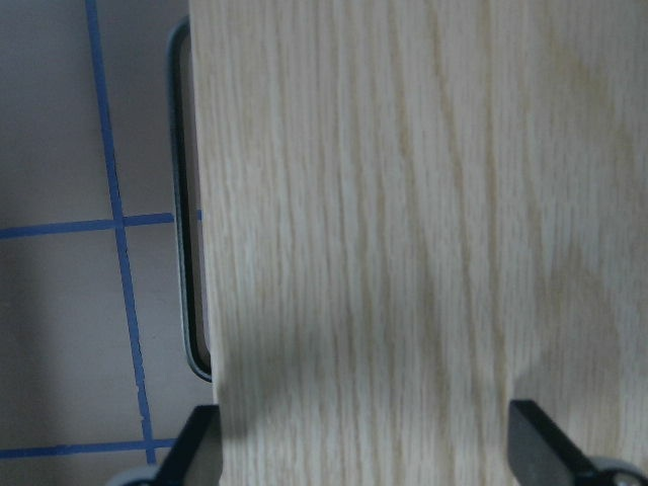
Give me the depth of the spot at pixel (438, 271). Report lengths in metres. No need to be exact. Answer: Roughly 0.16 m.
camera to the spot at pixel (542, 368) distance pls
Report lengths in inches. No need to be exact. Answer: Roughly 6 in.
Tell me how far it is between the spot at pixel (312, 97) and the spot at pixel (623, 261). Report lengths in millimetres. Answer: Roughly 113 mm.
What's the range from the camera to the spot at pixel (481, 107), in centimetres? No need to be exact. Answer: Roughly 15 cm.
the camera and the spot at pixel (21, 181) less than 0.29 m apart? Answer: No.
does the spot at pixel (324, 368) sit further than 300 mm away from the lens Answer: No.
